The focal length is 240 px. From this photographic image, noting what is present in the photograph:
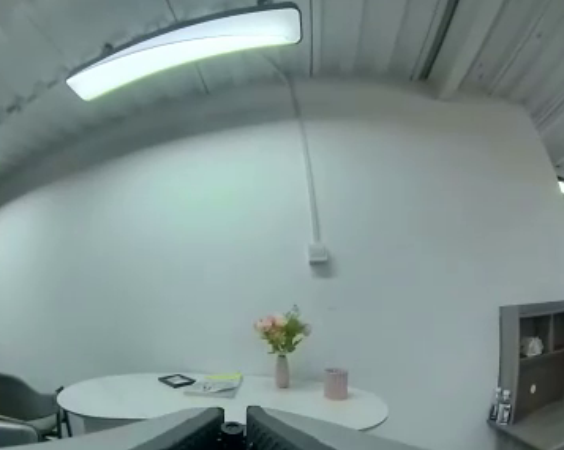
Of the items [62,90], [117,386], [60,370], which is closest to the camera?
[117,386]

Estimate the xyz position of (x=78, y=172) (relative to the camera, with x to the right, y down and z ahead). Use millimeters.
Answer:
(-1654, -543, 1606)

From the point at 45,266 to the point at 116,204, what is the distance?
0.853 meters

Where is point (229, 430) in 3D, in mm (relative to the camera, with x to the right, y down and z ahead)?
(-20, 89, 78)

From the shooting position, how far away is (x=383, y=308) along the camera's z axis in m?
1.106

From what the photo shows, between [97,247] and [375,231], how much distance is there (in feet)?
5.674

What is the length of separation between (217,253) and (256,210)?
12.51 inches

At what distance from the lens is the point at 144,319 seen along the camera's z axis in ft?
3.727

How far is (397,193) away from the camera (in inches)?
52.10

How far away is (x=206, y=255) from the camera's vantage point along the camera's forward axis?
4.110 ft

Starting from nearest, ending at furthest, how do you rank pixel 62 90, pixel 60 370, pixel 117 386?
pixel 117 386, pixel 60 370, pixel 62 90

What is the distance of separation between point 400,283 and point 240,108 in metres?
1.453

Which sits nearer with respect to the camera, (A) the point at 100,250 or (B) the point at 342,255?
(B) the point at 342,255

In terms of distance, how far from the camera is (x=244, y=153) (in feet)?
4.830

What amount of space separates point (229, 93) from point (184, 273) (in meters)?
1.324

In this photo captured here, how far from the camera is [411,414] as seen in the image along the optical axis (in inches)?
35.52

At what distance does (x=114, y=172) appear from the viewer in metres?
1.541

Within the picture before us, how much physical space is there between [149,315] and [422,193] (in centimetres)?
168.6

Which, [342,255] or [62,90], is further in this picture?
[62,90]

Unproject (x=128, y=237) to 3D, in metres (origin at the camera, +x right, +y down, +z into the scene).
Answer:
(-0.963, 0.041, 1.333)

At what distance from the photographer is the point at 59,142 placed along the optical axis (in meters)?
1.793

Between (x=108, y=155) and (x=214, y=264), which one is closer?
(x=214, y=264)

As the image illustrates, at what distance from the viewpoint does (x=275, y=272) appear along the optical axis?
3.925 ft
